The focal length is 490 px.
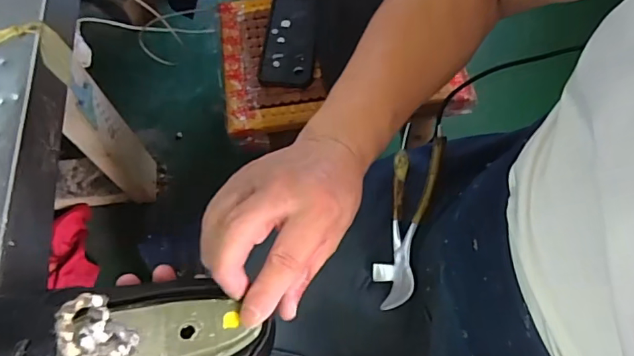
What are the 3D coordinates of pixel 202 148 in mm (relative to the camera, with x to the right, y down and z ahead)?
(-293, -75, 1258)

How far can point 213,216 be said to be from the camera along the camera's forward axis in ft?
0.967

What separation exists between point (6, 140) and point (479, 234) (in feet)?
1.310

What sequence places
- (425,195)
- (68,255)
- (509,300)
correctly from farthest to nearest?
(68,255) → (425,195) → (509,300)

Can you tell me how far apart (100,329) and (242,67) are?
540mm

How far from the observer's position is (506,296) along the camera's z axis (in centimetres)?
35.2

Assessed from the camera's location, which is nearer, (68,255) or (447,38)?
(447,38)

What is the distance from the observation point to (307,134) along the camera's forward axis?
36.4cm

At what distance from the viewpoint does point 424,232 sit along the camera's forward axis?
19.69 inches

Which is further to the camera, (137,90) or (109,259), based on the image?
(137,90)

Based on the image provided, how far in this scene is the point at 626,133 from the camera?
0.901 ft

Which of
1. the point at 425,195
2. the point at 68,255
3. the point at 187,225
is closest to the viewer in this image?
the point at 425,195

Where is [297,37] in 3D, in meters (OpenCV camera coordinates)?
(-0.030, -0.212, 0.741)

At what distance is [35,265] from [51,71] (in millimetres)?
192

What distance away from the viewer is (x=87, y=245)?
1086mm

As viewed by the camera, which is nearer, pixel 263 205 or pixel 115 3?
pixel 263 205

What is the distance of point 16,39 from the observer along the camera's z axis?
1.489ft

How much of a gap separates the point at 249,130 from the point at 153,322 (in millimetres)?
445

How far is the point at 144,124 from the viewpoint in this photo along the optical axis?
4.089 feet

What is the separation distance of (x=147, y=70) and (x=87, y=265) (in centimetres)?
50.2

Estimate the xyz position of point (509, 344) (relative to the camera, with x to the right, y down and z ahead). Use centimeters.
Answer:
(13.9, 12.1, 35.3)

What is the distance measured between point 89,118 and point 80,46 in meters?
0.116

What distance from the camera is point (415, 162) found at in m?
0.565
